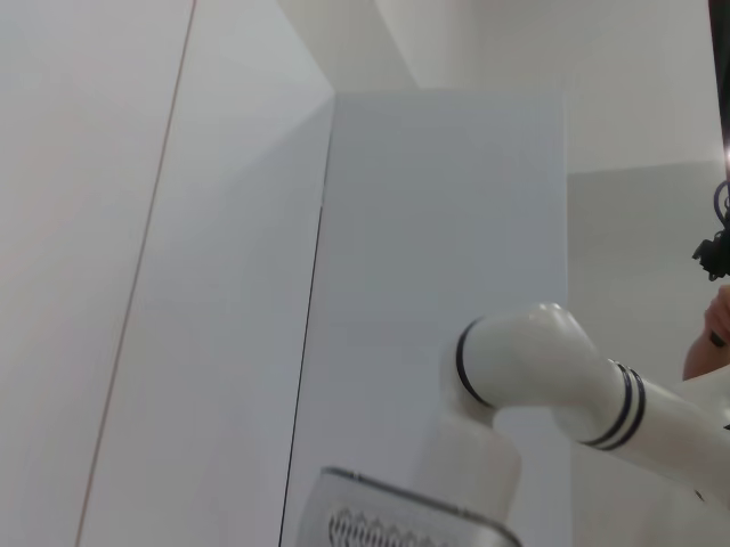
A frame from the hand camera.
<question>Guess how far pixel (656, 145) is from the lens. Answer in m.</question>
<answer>2.102 m</answer>
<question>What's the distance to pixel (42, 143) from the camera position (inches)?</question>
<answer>23.7 in</answer>
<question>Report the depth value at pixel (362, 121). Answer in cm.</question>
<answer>121.8 cm</answer>
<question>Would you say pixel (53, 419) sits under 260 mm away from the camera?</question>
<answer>no</answer>
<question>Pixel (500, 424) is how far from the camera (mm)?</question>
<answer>980 mm</answer>
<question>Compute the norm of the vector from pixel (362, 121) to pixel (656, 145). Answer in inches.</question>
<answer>49.6 in</answer>
